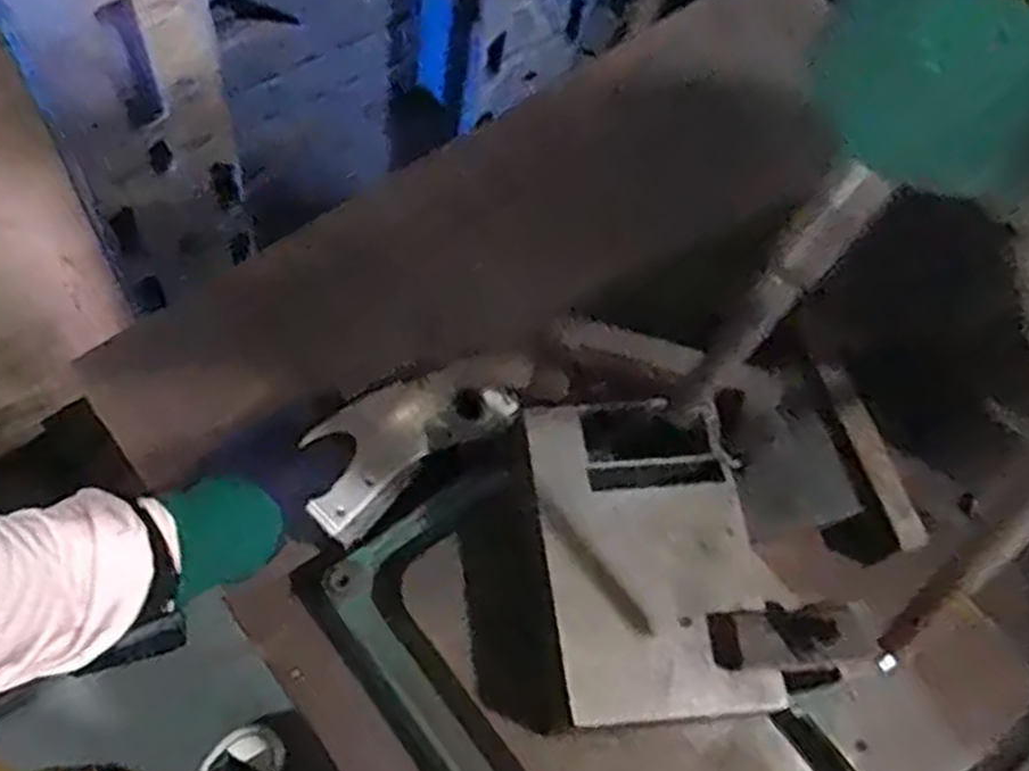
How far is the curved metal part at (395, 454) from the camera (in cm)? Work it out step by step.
Endpoints: (310, 521), (521, 355)
Actual size ≈ 18.8 cm
Size in the image = √((521 − 310)² + (521 − 355)²) = 268 px
Focal length ≈ 900 px
Depth = focal length × actual size / size in the image = 900 × 18.8 / 268 = 63.1 cm
